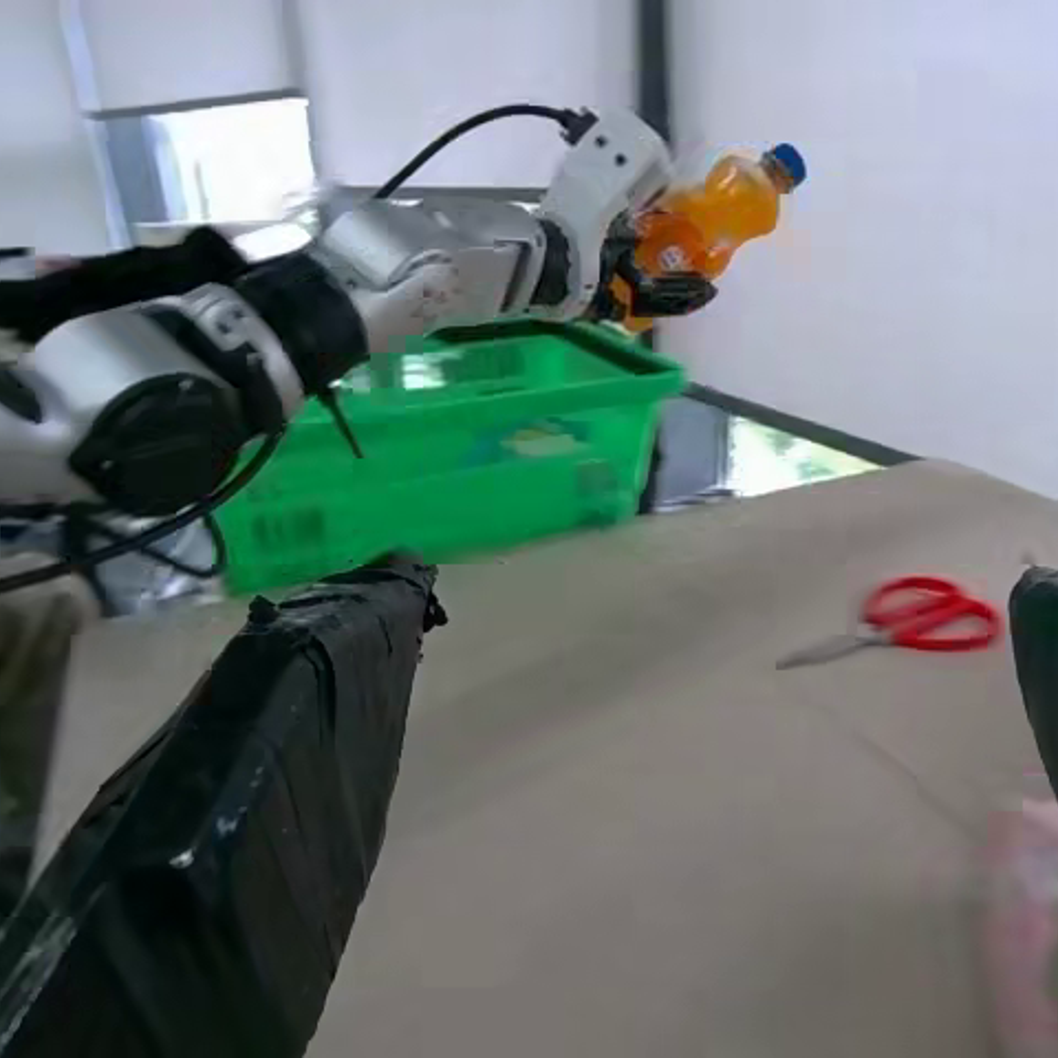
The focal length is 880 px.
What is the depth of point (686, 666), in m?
0.525
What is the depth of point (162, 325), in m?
0.317
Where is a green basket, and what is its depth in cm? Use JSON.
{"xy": [538, 439], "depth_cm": 67.7}
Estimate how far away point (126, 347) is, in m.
0.302
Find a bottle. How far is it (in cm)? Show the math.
Pixel: (695, 230)
Edge pixels: (646, 272), (794, 150)
Apparent size = √((794 − 646)² + (272 − 150)²) = 192 px
True size ≈ 10.0 cm
Depth = focal length × true size ÷ apparent size = 880 × 10.0 ÷ 192 = 45.8 cm
